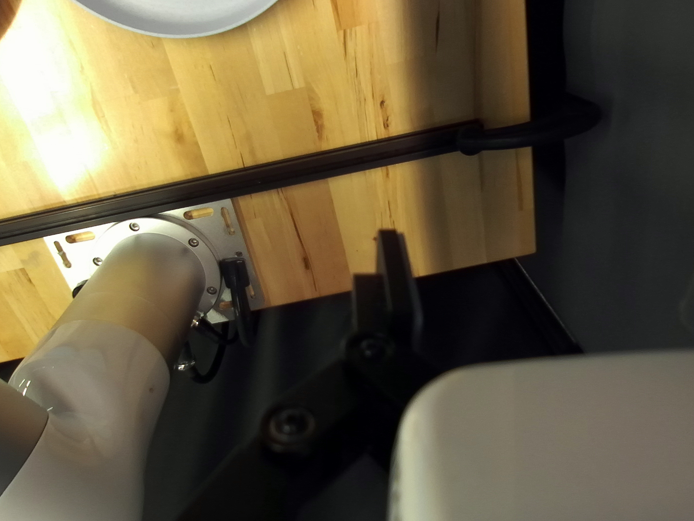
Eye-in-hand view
**Question:** Which one is farther, camera-wise: pixel x=52, y=446 or pixel x=297, y=364?
**Answer:** pixel x=297, y=364

**Question:** What's the camera's distance to pixel x=641, y=446?
**Answer:** 66 millimeters

**Question:** Pixel x=641, y=341 — depth?
**Answer:** 490 millimeters

**Question:** How far from the camera would you say pixel x=632, y=258 is?
**Answer:** 477 millimeters

**Question:** what depth is pixel x=571, y=79 at
**Answer:** 512 millimeters

